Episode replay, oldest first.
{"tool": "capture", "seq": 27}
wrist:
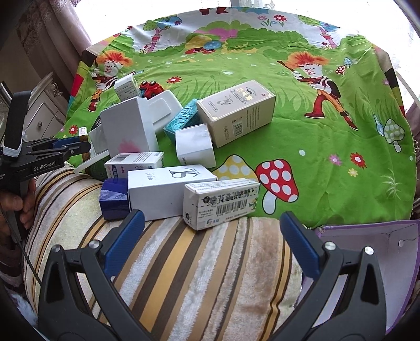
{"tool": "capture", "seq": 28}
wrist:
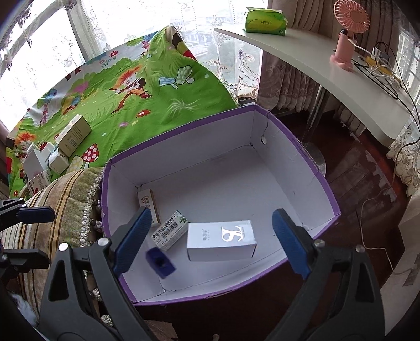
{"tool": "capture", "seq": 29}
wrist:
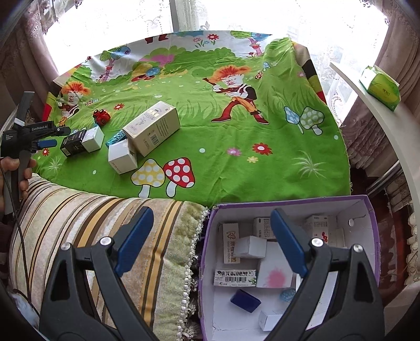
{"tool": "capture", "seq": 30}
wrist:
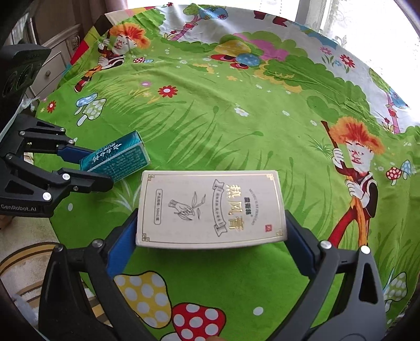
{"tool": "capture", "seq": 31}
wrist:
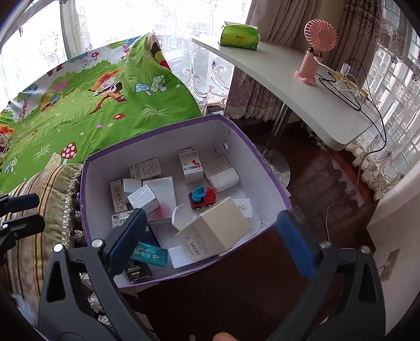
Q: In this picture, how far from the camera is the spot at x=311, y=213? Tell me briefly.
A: Around 90.5 cm.
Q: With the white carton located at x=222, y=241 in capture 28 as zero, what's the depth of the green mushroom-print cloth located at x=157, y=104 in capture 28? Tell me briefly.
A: By about 23.9 cm.
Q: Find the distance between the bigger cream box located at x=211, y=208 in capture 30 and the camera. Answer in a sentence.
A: It's 9.4 cm away.
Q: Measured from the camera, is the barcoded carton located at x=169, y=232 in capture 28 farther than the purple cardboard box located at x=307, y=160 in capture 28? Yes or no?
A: Yes
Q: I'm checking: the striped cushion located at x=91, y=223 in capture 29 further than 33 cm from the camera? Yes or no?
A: No
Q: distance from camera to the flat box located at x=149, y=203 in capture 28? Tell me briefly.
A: 29.6 cm, roughly.
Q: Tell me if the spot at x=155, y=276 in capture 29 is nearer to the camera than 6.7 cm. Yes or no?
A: No
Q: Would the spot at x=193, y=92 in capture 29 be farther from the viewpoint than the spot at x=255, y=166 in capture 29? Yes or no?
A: Yes
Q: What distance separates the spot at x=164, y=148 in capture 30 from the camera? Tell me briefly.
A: About 17.9 cm from the camera.
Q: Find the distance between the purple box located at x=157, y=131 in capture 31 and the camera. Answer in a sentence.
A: It's 29.7 cm away.
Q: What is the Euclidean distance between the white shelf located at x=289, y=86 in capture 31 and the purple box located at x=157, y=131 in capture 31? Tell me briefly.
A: ~28.4 cm
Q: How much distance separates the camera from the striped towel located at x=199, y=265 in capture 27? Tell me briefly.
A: About 9.8 cm from the camera.
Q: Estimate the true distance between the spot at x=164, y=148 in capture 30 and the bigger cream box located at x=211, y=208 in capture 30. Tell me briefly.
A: 11.0 cm or so.
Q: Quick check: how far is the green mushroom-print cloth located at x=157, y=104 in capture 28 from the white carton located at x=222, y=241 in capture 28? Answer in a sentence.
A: That's roughly 32.6 cm.
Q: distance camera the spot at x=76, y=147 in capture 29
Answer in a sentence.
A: It's about 28.1 cm away.
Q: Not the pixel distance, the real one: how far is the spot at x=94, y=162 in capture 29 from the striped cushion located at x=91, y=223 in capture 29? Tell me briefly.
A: Around 19.5 cm.
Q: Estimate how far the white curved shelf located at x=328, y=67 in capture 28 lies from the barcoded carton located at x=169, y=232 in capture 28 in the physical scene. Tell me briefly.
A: Around 43.1 cm.
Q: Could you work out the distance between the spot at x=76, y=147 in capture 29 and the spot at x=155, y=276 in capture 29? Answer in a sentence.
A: They're about 34.5 cm apart.
